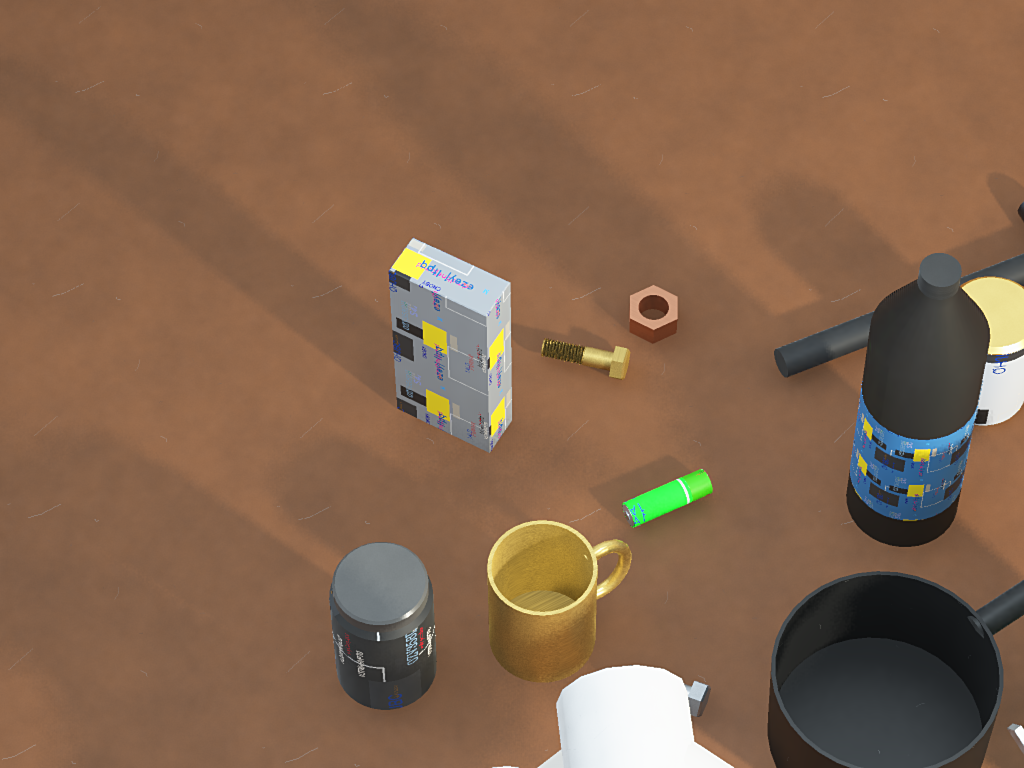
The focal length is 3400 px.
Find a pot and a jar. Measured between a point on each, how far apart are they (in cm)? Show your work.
Pot: pixel (887, 675), depth ≈ 259.0 cm
Jar: pixel (383, 626), depth ≈ 247.5 cm
Difference in the image plane ≈ 38.2 cm
Depth difference = 259.0 − 247.5 = 11.5 cm
Straight-line distance = √(difference in the image plane² + depth difference²) = √(38.2² + 11.5²) = 39.9 cm
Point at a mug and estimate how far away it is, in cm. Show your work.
Position in the image: (547, 598)
Opposite edges: (525, 679), (569, 527)
Size in pixels = √((569 − 525)² + (679 − 527)²) = 158 px
Physical size ≈ 12.5 cm
Depth = focal length × physical size ÷ size in pixels = 3400 × 12.5 ÷ 158 = 269.0 cm
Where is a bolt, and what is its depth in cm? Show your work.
Position in the image: (589, 356)
Opposite edges: (543, 344), (627, 365)
Size in pixels = √((627 − 543)² + (365 − 344)²) = 87 px
Physical size ≈ 7.1 cm
Depth = focal length × physical size ÷ size in pixels = 3400 × 7.1 ÷ 87 = 277.5 cm
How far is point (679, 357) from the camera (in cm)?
275.8
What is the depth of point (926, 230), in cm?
282.7
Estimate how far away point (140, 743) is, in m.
2.57
